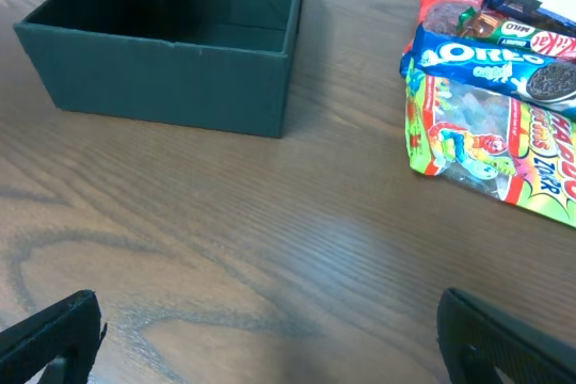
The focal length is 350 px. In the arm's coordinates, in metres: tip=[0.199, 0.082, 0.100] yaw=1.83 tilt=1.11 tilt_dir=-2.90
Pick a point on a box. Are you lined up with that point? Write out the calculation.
Box: pixel (171, 74)
Spot straight below the gripper: below the image
Gap right in the image ≈ -0.068 m
Gap up in the image ≈ 0.196 m
Image right, in the arm's axes = (cos(yaw), sin(yaw)) = (cos(1.83), sin(1.83)) = (-0.256, 0.967)
Image up, in the arm's axes = (-sin(yaw), cos(yaw)) = (-0.967, -0.256)
Move = gap right · image right + gap up · image up = -0.068 · (-0.256, 0.967) + 0.196 · (-0.967, -0.256) = (-0.172, -0.116) m
New position = tip + move = (0.199, 0.082) + (-0.172, -0.116) = (0.027, -0.034) m
Distance to move = √((-0.172)² + (-0.116)²) = 0.207 m
Lined up (within 0.02 m)? 0.207 ≥ 0.02, so no
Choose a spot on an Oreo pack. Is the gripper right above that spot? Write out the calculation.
Oreo pack: pixel (523, 69)
Spot straight below the gripper: below the image
Gap right in the image ≈ 0.233 m
Gap up in the image ≈ 0.247 m
Image right, in the arm's axes = (cos(yaw), sin(yaw)) = (cos(1.83), sin(1.83)) = (-0.256, 0.967)
Image up, in the arm's axes = (-sin(yaw), cos(yaw)) = (-0.967, -0.256)
Move = gap right · image right + gap up · image up = 0.233 · (-0.256, 0.967) + 0.247 · (-0.967, -0.256) = (-0.298, 0.162) m
New position = tip + move = (0.199, 0.082) + (-0.298, 0.162) = (-0.099, 0.244) m
Distance to move = √((-0.298)² + 0.162²) = 0.339 m
Lined up (within 0.02 m)? 0.339 ≥ 0.02, so no
